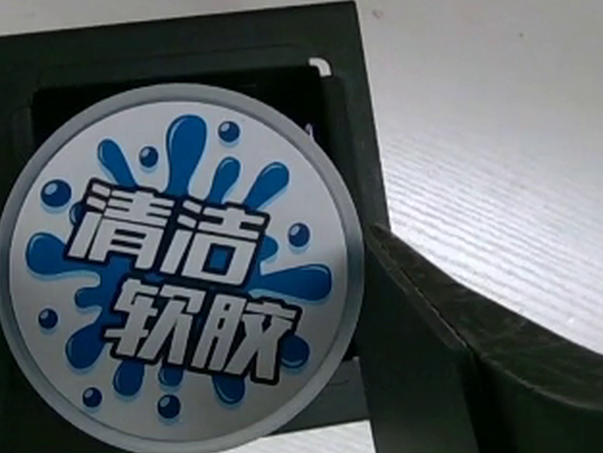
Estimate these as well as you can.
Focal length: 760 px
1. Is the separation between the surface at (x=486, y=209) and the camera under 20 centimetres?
No.
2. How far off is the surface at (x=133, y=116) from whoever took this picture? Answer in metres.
Roughly 0.127 metres from the viewpoint.
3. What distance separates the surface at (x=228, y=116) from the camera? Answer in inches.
Close to 5.1 inches.
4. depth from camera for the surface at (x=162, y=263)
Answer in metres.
The depth is 0.128 metres.
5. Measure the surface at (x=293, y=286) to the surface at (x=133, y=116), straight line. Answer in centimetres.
That's roughly 4.0 centimetres.
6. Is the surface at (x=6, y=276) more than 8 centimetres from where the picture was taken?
Yes.
